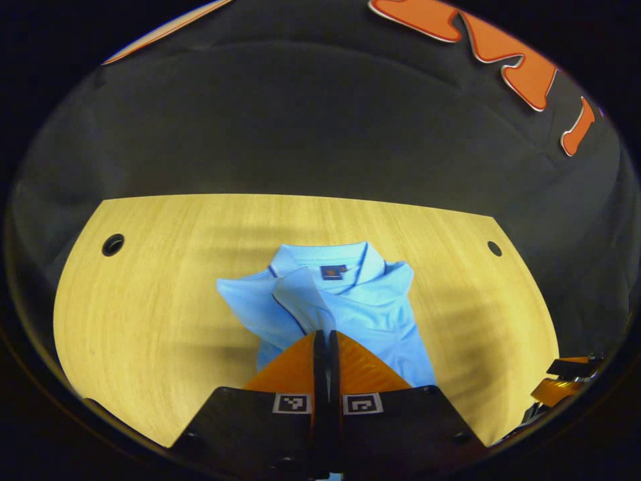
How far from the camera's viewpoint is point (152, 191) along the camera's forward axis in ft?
1.103

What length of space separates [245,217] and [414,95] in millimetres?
354

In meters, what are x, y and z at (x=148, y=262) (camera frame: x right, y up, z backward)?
(-0.283, -0.038, -0.265)

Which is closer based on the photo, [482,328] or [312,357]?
[312,357]

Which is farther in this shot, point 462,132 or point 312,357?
point 462,132

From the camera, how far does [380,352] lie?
23.1 cm

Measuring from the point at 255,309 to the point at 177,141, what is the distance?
1.025ft

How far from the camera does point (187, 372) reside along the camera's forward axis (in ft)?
0.568

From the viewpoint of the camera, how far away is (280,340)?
0.713ft

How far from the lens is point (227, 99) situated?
20.8cm

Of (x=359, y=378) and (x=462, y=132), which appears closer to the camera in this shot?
(x=359, y=378)

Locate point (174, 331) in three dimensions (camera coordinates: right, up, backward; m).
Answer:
(-0.191, -0.132, -0.205)

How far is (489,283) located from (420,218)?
0.229m

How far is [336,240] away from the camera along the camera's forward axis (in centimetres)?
35.3

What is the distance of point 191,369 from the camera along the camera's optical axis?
177 millimetres

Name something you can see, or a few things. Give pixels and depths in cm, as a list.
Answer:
- wooden table (166,280): 25.2 cm
- light blue polo shirt (367,314): 26.5 cm

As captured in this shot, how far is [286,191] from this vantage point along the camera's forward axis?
0.393m

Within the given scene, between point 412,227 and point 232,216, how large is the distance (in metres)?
0.350
